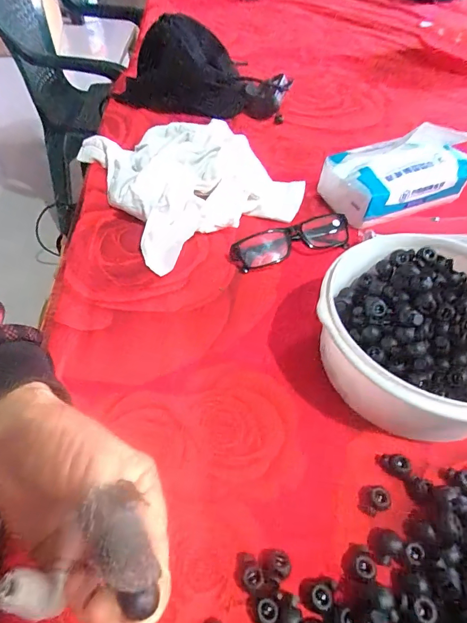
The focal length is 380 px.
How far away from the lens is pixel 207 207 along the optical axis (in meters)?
0.439

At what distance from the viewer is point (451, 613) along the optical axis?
20.5cm

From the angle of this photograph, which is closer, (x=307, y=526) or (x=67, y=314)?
(x=307, y=526)

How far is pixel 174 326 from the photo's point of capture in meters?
0.350

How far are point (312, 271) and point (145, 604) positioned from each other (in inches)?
12.32

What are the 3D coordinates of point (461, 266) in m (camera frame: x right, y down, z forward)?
(0.192, -0.038, 0.319)

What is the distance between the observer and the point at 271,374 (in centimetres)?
32.2

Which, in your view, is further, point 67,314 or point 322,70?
point 322,70

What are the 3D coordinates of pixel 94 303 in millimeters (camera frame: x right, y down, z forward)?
(-132, -8, 360)

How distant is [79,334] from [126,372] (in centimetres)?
6.2

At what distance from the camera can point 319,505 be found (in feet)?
0.842

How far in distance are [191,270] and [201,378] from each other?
129 mm

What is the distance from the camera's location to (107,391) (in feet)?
0.992

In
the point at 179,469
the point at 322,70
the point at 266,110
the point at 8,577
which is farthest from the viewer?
the point at 322,70

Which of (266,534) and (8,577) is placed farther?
(266,534)

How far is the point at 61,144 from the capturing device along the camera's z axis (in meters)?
0.980

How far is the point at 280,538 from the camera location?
244mm

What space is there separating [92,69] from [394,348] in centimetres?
86.1

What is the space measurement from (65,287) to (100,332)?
6.8cm

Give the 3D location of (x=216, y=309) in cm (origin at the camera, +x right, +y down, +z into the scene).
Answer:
(-1.7, -0.2, 36.9)

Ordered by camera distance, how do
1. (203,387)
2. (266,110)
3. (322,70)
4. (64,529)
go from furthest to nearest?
(322,70) → (266,110) → (203,387) → (64,529)

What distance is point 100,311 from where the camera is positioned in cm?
35.4

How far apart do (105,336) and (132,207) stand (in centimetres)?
16.4
